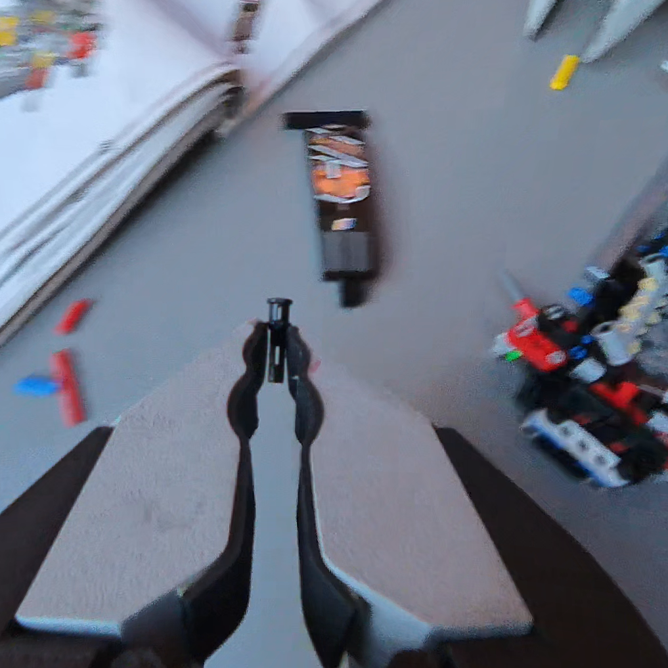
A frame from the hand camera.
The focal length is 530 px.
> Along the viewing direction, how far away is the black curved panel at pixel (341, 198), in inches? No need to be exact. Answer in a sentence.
In camera coordinates, the black curved panel at pixel (341, 198) has a depth of 10 inches.
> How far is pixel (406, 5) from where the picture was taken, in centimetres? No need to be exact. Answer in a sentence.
The distance between the lens and pixel (406, 5) is 31 centimetres.
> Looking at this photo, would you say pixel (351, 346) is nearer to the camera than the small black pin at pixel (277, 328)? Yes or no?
no
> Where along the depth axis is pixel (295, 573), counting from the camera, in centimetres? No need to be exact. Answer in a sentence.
The camera is separated from pixel (295, 573) by 19 centimetres.
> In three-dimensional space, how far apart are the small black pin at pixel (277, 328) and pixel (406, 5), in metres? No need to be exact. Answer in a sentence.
The estimated distance from pixel (406, 5) to the small black pin at pixel (277, 328) is 0.25 metres.
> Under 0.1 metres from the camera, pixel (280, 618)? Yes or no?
no
